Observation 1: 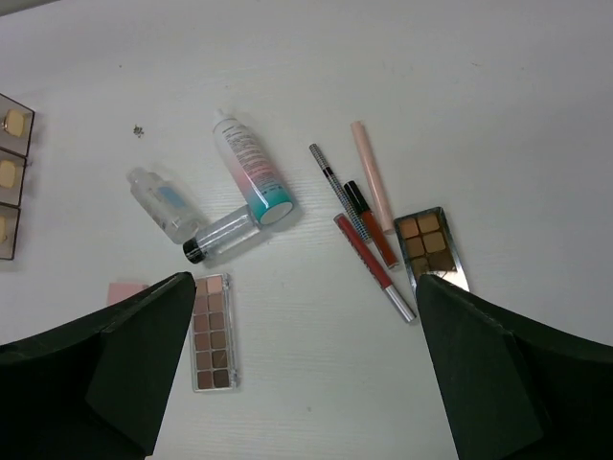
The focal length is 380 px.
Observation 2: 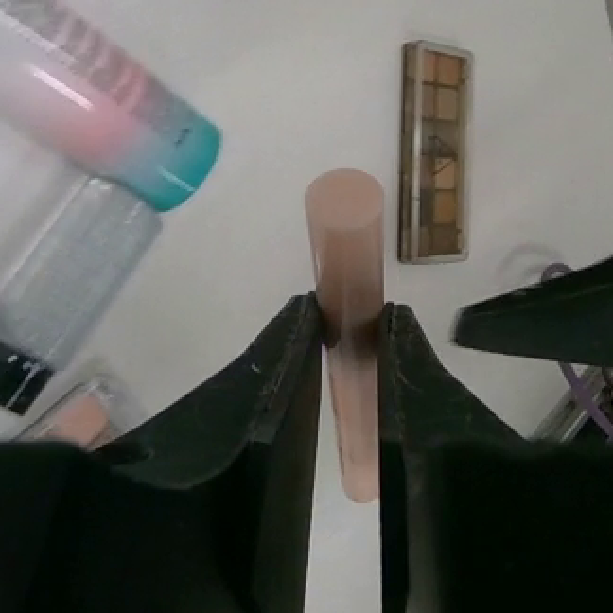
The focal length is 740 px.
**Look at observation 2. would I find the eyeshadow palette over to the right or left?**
right

